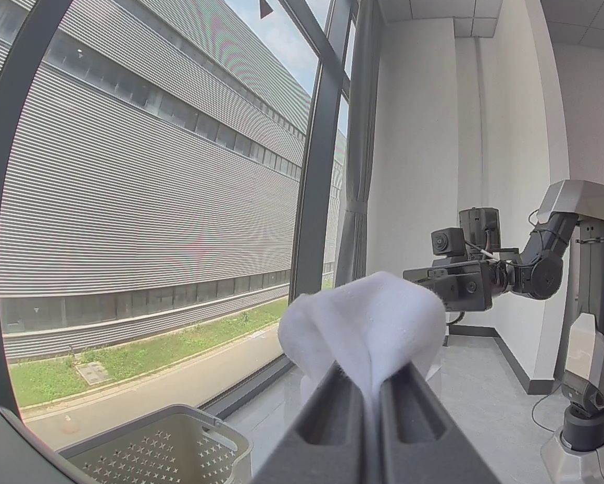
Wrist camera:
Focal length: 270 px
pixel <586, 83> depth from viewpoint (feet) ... 4
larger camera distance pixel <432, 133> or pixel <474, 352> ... pixel <432, 133>
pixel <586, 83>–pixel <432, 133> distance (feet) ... 6
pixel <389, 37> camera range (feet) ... 6
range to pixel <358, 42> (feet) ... 5
